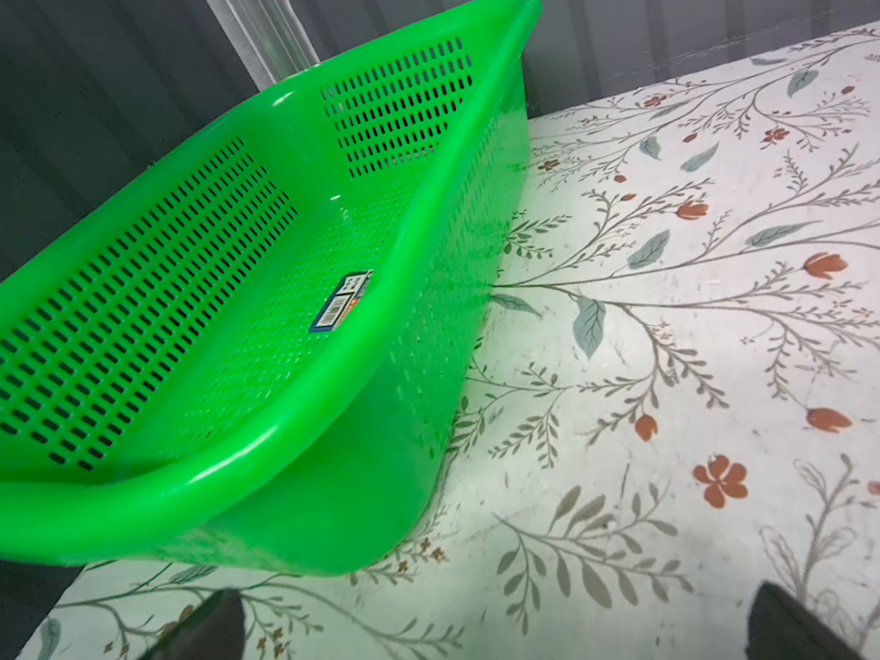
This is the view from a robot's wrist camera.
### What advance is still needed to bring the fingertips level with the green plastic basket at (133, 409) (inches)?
7.3 inches

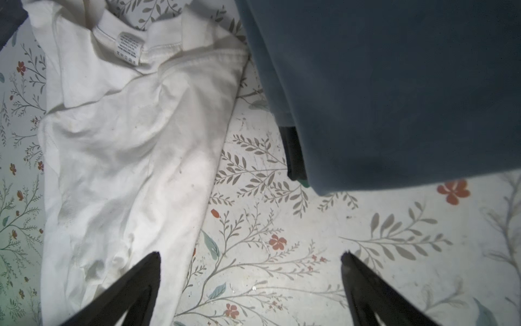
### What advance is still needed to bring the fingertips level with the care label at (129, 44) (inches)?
5.8 inches

